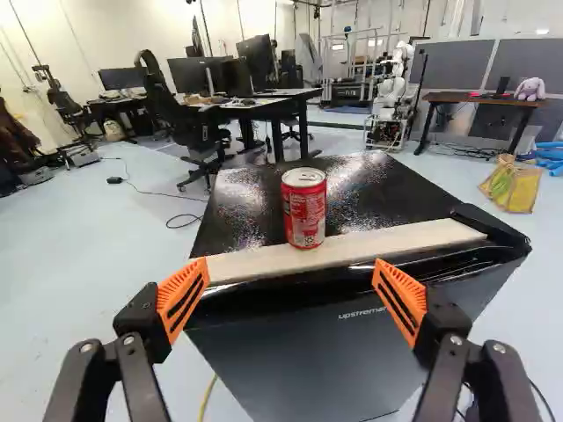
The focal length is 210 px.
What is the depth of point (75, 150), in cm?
332.9
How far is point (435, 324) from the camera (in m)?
0.111
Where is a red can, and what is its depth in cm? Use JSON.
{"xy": [303, 184], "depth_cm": 24.5}
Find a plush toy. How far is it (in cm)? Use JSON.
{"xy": [522, 92], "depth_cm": 196.5}
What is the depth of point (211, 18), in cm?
510.1
